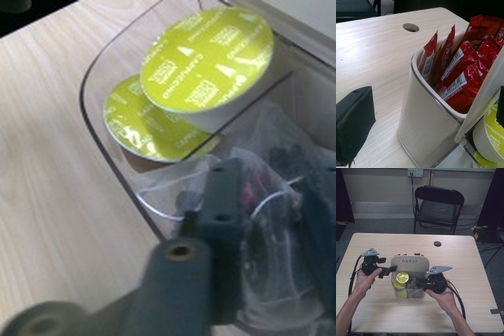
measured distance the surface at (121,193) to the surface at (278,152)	17 cm
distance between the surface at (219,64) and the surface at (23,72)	31 cm
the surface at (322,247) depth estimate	8 cm
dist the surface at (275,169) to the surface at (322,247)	4 cm
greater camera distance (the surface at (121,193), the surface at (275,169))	the surface at (121,193)
